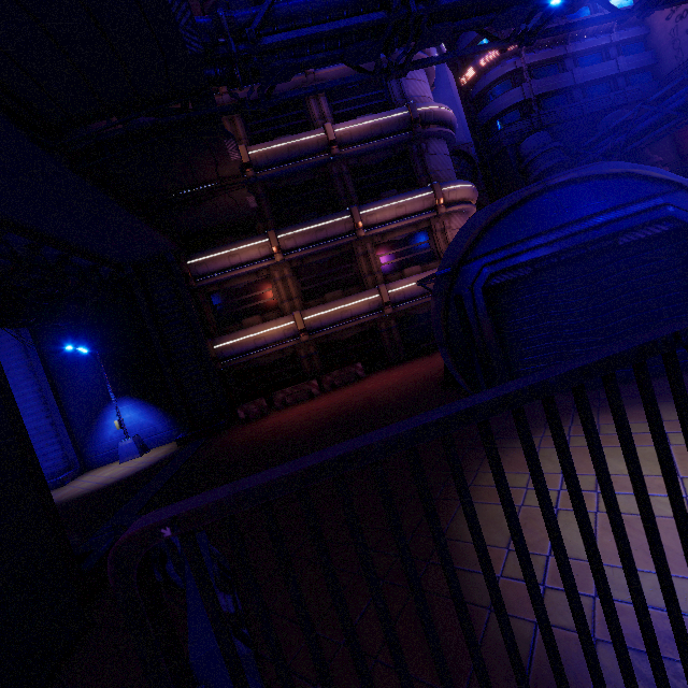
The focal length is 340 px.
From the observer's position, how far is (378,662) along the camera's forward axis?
3.35 meters

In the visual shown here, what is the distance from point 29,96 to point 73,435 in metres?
16.3

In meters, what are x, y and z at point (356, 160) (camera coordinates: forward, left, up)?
(20.36, -0.73, 10.85)

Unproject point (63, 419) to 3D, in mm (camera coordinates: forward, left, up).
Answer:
(17641, 14361, -3886)

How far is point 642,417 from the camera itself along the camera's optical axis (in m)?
6.16

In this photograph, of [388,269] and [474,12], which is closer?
[474,12]

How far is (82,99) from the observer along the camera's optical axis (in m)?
8.04

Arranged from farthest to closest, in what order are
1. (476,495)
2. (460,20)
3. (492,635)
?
(460,20)
(476,495)
(492,635)

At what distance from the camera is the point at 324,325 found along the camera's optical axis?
64.0 feet

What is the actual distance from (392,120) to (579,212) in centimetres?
1571

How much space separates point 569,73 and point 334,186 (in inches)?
1224

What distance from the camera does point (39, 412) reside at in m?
17.6

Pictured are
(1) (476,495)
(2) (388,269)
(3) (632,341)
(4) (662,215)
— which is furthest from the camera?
(2) (388,269)

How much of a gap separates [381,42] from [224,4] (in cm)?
1339

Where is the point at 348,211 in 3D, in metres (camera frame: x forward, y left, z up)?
(19.39, -0.27, 7.48)

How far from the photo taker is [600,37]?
3391 centimetres

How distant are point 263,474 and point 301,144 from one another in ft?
69.5

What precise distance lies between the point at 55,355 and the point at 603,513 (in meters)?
22.7

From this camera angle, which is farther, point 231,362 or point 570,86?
point 570,86

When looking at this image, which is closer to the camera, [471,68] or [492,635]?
[492,635]

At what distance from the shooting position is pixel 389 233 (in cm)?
2077

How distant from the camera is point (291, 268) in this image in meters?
20.1

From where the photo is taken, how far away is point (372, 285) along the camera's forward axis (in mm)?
20250
